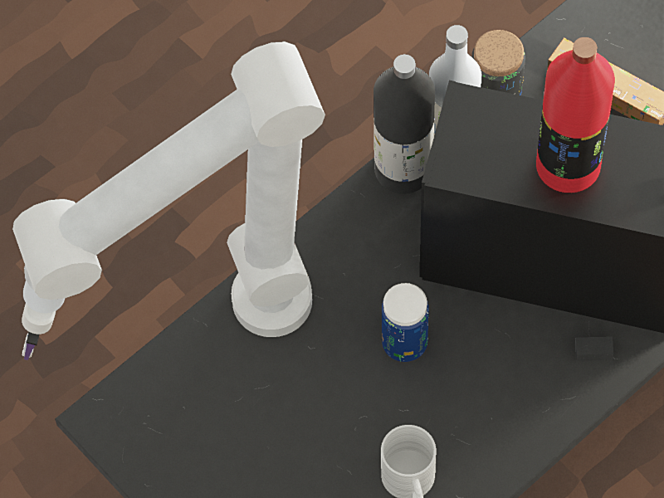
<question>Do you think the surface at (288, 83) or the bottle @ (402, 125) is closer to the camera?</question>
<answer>surface at (288, 83)</answer>
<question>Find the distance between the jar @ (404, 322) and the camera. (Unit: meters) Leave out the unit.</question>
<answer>3.32</answer>
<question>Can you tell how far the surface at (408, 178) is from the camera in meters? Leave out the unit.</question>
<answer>3.52</answer>
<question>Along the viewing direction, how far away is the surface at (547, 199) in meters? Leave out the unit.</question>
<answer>3.21</answer>
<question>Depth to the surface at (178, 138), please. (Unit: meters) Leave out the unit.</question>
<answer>2.98</answer>
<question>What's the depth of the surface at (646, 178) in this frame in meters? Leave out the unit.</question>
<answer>3.22</answer>
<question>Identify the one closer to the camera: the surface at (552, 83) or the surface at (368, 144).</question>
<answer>surface at (552, 83)</answer>
